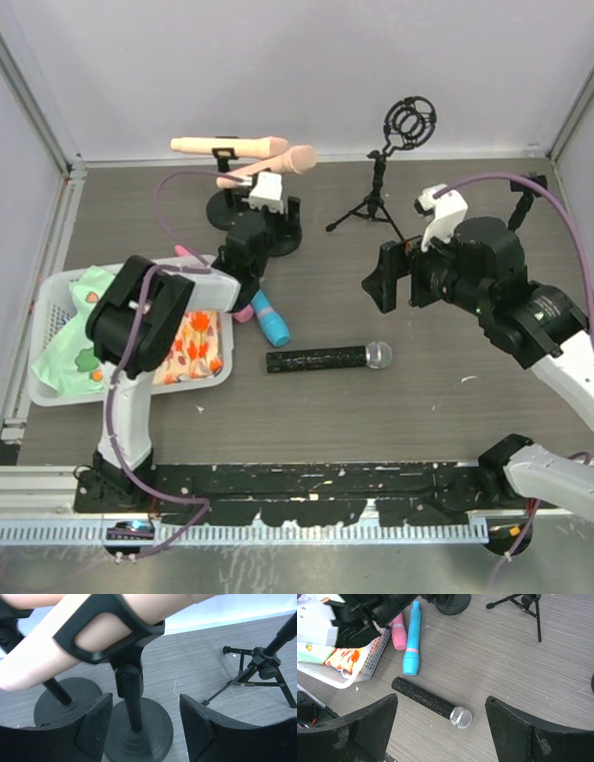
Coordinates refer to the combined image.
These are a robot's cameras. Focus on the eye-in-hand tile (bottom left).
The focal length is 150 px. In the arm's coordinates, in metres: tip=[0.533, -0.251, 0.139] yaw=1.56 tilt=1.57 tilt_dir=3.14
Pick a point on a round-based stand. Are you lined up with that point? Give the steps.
Round-based stand: pixel (135, 709)
Going straight down, the gripper lands at: (145, 731)
Offset right in the image: about -0.011 m
Offset up in the image: about -0.004 m
Image right, in the arm's axes = (cos(yaw), sin(yaw)) = (cos(1.56), sin(1.56)) = (0.011, 1.000)
Image up, in the arm's axes = (-sin(yaw), cos(yaw)) = (-1.000, 0.011)
Move = offset right * image right + offset up * image up = -0.011 * (0.011, 1.000) + (-0.004) * (-1.000, 0.011) = (0.004, -0.011) m
New position = tip + move = (0.533, -0.251) + (0.004, -0.011) = (0.537, -0.262) m
Length of the move = sqrt(0.004^2 + (-0.011)^2) = 0.012 m
Lined up (within 0.02 m)? 0.012 < 0.02, so yes
